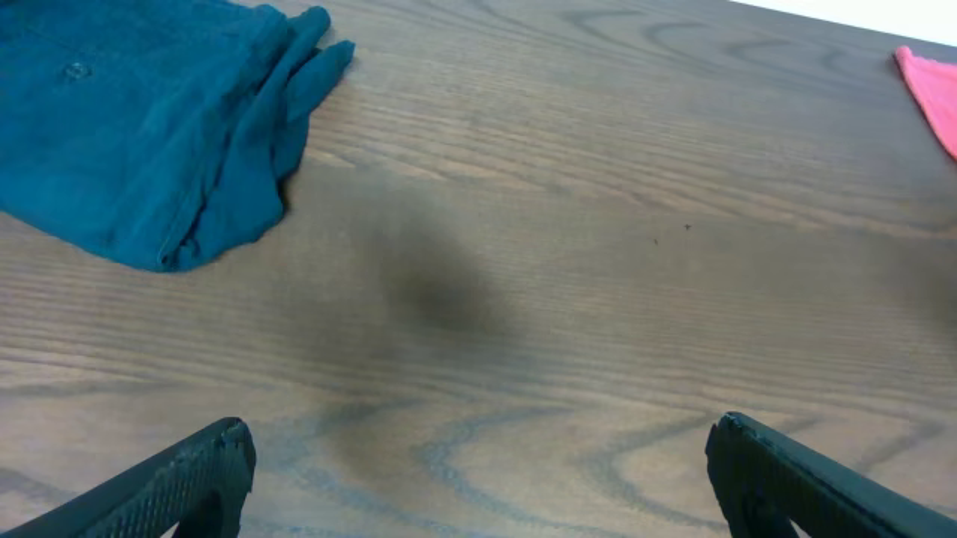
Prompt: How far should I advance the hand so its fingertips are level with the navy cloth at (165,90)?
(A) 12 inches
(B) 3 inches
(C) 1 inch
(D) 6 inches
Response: (A)

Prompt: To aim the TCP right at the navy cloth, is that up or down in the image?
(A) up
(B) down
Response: (A)

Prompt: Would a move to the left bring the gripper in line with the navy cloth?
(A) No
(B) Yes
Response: (B)

